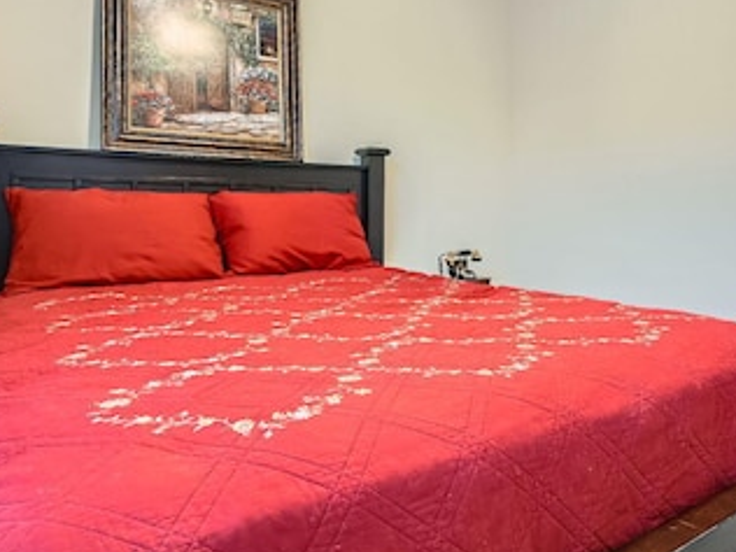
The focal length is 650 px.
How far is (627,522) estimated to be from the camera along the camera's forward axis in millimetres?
979

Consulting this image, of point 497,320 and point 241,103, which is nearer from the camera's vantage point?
point 497,320

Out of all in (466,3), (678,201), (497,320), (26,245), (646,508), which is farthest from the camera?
(466,3)

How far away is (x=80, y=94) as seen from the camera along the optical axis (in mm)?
2701

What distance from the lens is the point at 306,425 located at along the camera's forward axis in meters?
0.87

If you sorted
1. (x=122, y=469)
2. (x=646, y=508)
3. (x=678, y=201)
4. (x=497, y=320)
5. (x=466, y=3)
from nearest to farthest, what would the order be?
(x=122, y=469), (x=646, y=508), (x=497, y=320), (x=678, y=201), (x=466, y=3)

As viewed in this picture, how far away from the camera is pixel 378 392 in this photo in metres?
0.99

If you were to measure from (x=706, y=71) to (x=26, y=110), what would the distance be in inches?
110

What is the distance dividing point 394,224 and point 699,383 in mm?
2465

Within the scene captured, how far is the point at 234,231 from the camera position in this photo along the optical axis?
268cm

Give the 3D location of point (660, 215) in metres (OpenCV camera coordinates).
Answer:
(1.41, -0.29, 2.95)

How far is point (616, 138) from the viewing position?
3145mm

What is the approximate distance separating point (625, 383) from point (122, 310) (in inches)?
52.9

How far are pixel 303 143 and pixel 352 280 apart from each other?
39.5 inches

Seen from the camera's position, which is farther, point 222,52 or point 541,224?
point 541,224

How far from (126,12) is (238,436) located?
7.77 feet

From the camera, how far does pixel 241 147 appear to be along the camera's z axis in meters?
2.97

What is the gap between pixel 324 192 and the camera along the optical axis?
10.2 feet

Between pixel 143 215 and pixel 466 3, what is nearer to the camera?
pixel 143 215

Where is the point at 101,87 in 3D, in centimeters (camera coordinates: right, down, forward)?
(-101, -75, 270)

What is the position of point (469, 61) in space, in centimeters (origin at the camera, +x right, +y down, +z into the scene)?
(60, -125, 367)

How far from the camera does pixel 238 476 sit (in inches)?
29.5

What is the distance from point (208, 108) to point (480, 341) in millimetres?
1994
